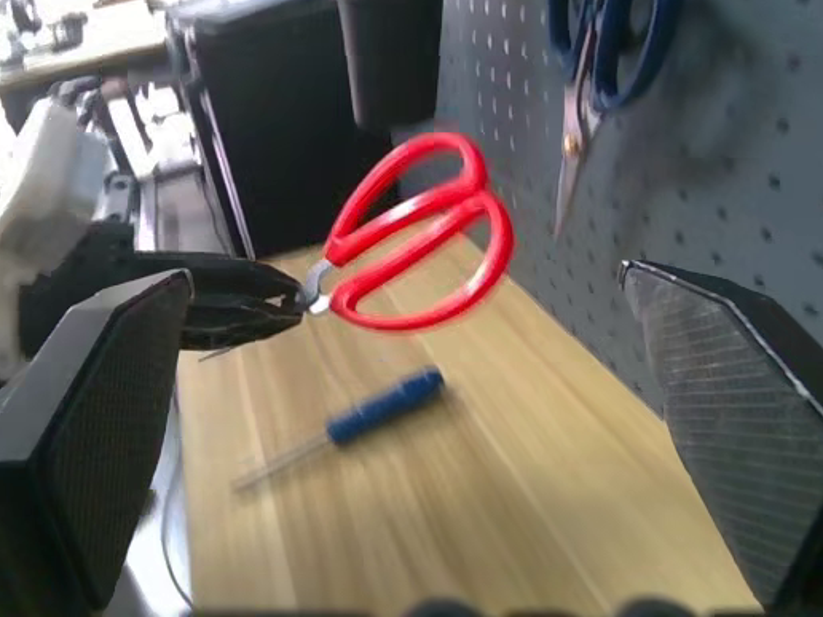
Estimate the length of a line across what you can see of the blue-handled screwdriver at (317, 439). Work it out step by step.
True size ≈ 15.3 cm
Edge pixels: (235, 481), (442, 378)
Size in pixels = sqrt((442 - 235)^2 + (481 - 378)^2) = 231 px
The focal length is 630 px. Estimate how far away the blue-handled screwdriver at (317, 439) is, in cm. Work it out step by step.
Depth = focal length * true size / size in pixels = 630 * 15.3 / 231 = 41.7 cm
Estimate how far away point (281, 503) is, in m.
0.385
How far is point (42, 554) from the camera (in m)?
0.062
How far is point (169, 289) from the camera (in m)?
0.098
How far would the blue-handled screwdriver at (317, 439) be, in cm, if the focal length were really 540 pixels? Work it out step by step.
Depth = focal length * true size / size in pixels = 540 * 15.3 / 231 = 35.8 cm
